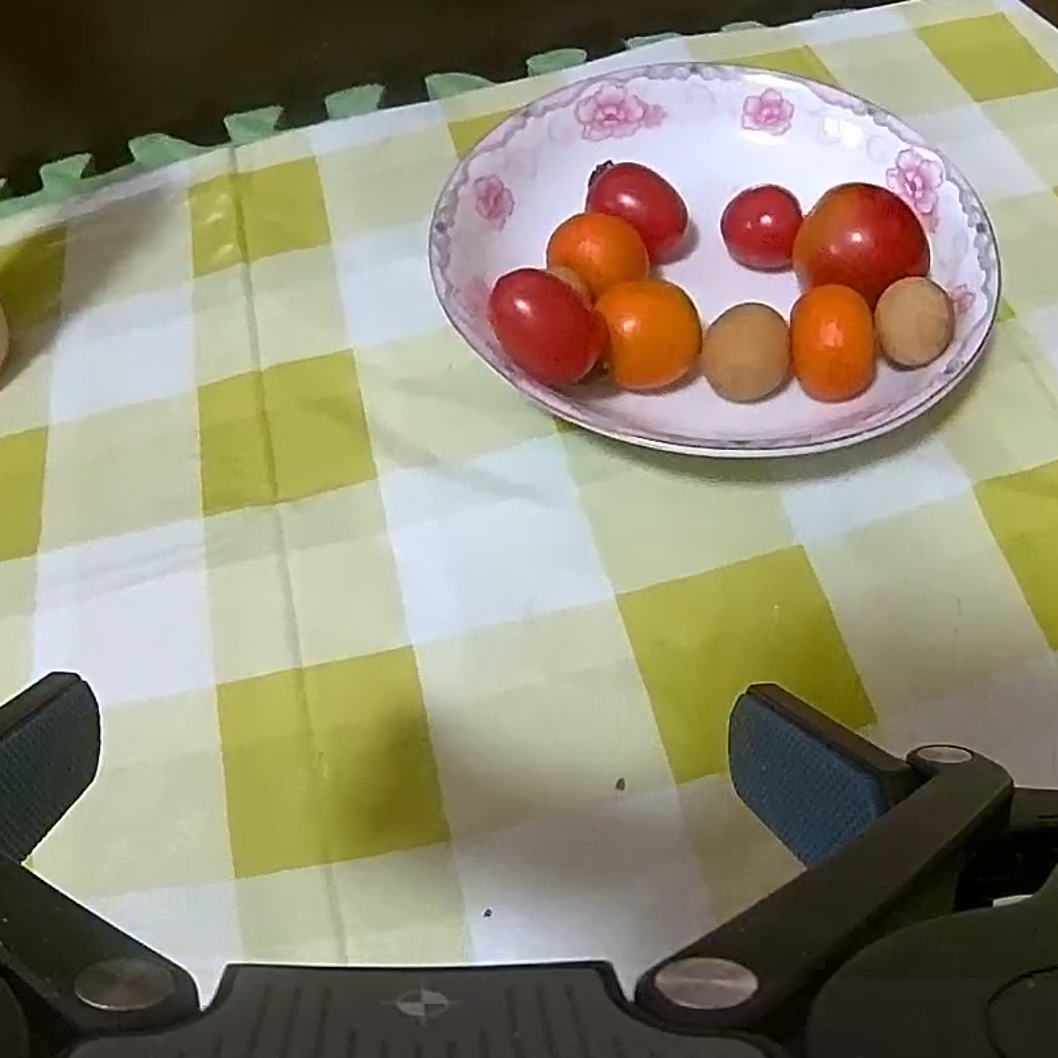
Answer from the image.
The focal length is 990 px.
The red tomato near (552,333) is approximately 0.035 m in width.
